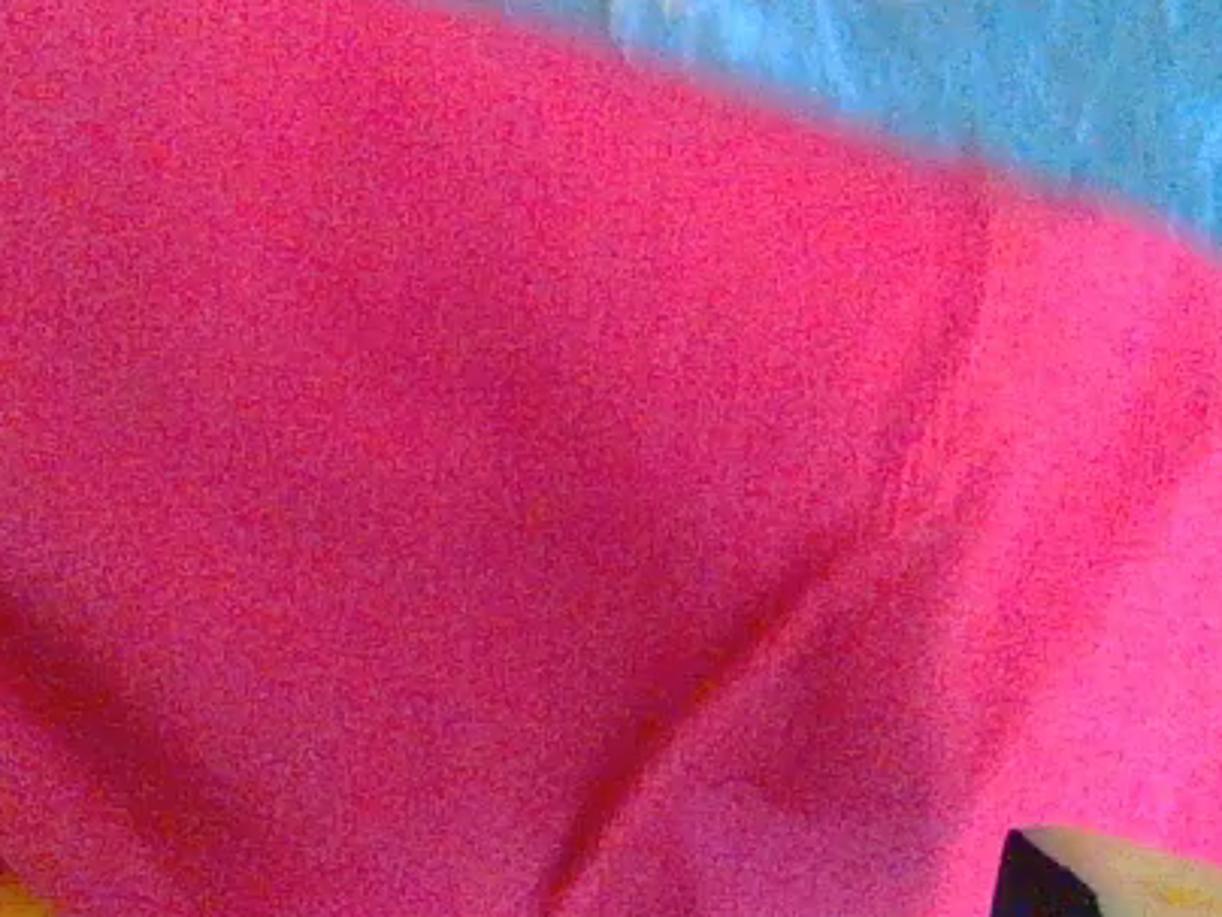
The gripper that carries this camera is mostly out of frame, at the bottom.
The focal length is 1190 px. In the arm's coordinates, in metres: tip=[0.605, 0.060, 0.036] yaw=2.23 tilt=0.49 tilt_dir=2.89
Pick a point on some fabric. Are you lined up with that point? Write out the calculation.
Fabric: at (494, 531)
Going straight down, the gripper lands at: (499, 827)
Offset right in the picture: about 0.000 m
Offset up in the picture: about 0.026 m
Picture right, in the arm's axes = (cos(yaw), sin(yaw)) = (cos(2.23), sin(2.23)) = (-0.612, 0.790)
Picture up, in the arm's axes = (-sin(yaw), cos(yaw)) = (-0.790, -0.612)
Move = offset right * picture right + offset up * picture up = 0.000 * (-0.612, 0.790) + 0.026 * (-0.790, -0.612) = (-0.021, -0.016) m
Target = tip + move = (0.605, 0.060) + (-0.021, -0.016) = (0.584, 0.044) m
Distance to move = sqrt((-0.021)^2 + (-0.016)^2) = 0.026 m
Lined up (within 0.02 m)? 0.026 >= 0.02, so no
